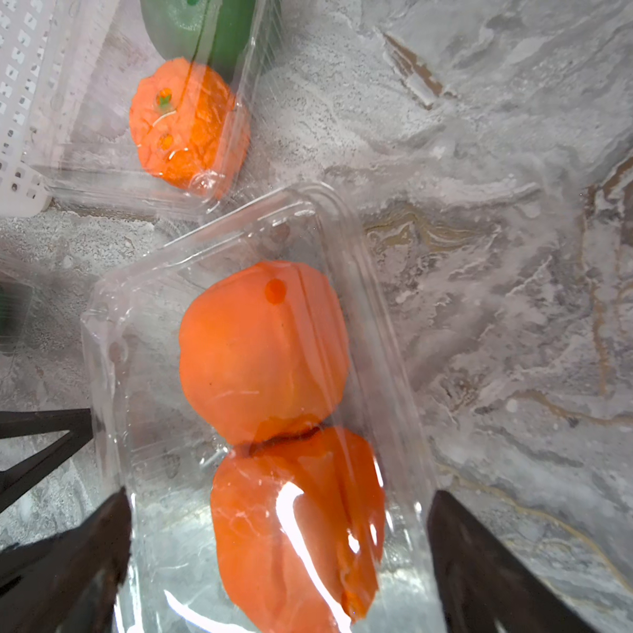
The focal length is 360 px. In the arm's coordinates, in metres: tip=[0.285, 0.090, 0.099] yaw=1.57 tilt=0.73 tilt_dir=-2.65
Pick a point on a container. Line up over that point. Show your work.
Container: pixel (113, 356)
Going straight down, the gripper lands at: (313, 478)
Error right in the picture ≈ -0.162 m
Error up in the picture ≈ 0.044 m
Picture right, in the arm's axes = (cos(yaw), sin(yaw)) = (cos(1.57), sin(1.57)) = (0.001, 1.000)
Picture up, in the arm's axes = (-sin(yaw), cos(yaw)) = (-1.000, 0.001)
Move = error right × picture right + error up × picture up = -0.162 × (0.001, 1.000) + 0.044 × (-1.000, 0.001) = (-0.044, -0.162) m
Goal = tip + move = (0.285, 0.090) + (-0.044, -0.162) = (0.241, -0.072) m
Length of the move = √((-0.044)² + (-0.162)²) = 0.168 m
Lined up before moving (within 0.02 m)? 0.168 ≥ 0.02, so no
